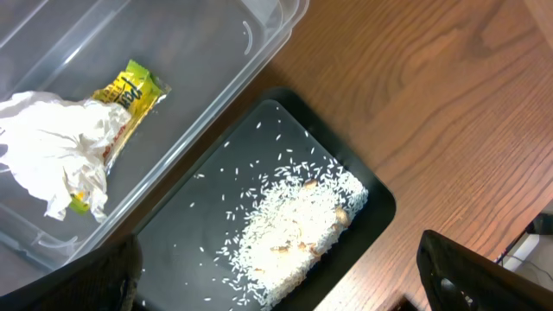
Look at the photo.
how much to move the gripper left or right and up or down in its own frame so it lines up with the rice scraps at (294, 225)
Right: 2.1 centimeters, down: 12.8 centimeters
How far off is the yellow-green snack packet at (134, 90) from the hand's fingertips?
21.5 centimeters
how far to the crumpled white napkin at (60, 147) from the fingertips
21.3 centimeters
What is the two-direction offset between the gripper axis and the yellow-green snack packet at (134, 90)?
Left: 12.4 centimeters, up: 2.0 centimeters
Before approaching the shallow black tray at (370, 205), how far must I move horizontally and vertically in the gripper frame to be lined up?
Right: 10.9 centimeters, down: 11.5 centimeters
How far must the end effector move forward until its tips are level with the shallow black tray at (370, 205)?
19.8 centimeters
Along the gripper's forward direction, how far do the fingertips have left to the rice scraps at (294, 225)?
17.6 centimeters
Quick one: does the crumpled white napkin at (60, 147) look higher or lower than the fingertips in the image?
Higher
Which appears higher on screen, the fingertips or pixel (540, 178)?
Pixel (540, 178)
